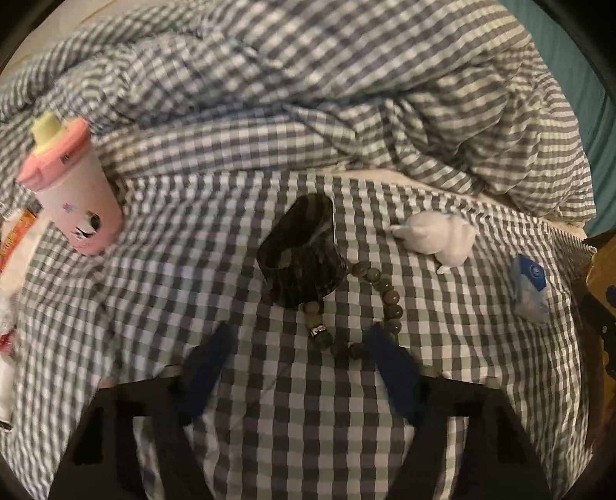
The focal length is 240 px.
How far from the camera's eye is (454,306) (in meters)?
0.170

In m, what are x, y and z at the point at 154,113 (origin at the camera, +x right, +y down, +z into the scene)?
(-0.155, -0.161, 0.181)

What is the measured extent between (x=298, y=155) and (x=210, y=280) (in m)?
0.161

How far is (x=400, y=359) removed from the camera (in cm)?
8.8

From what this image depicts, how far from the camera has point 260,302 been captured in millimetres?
166

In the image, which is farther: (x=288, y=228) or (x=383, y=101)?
(x=383, y=101)

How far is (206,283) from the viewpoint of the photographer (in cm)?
17.1

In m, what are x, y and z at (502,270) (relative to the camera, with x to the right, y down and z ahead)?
(0.226, 0.008, 0.191)

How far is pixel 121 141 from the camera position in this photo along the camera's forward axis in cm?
19.7

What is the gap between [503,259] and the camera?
200 millimetres

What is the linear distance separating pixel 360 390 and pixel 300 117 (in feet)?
0.825

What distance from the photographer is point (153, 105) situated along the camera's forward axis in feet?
0.557

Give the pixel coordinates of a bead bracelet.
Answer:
(379,303)

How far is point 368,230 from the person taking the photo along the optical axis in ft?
0.688

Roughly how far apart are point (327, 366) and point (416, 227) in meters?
0.126

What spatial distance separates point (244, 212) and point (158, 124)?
15.8cm

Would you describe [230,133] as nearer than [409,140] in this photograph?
Yes

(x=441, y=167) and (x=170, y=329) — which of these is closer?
(x=170, y=329)
